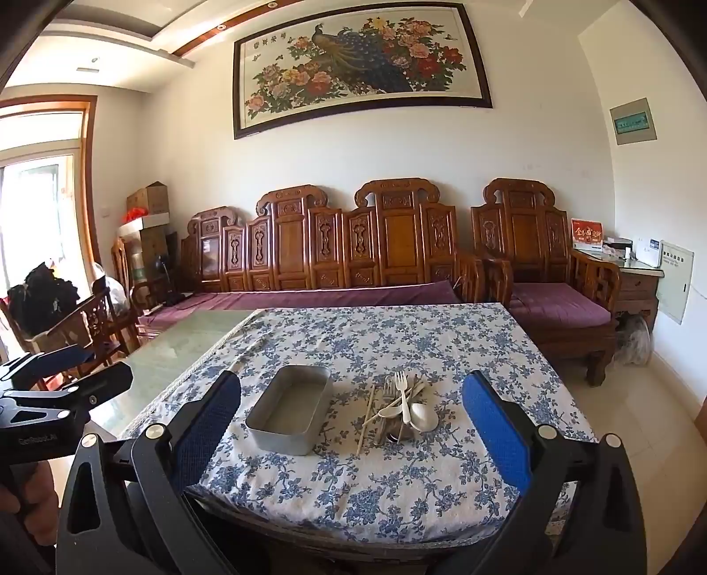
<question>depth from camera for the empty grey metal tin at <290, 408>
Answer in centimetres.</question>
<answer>52.7</answer>
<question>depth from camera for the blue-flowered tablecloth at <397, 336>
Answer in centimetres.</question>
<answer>78.9</answer>
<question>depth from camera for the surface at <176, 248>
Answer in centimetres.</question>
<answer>198.6</answer>
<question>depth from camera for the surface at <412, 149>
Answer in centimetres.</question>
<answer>149.0</answer>
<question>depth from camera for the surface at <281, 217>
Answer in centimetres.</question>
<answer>174.3</answer>
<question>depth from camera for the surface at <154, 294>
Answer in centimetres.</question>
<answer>166.1</answer>
